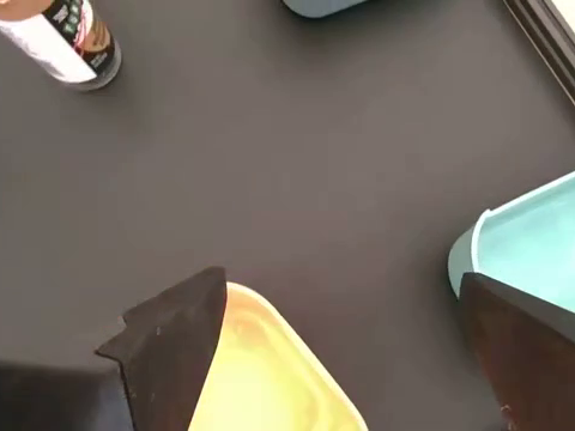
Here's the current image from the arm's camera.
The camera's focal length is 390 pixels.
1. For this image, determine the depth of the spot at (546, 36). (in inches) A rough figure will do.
13 in
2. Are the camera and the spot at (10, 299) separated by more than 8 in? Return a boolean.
True
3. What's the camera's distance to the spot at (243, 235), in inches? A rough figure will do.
12 in
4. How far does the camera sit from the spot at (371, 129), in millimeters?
323 mm
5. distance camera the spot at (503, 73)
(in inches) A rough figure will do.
13 in
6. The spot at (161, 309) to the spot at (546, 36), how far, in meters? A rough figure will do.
0.39 m
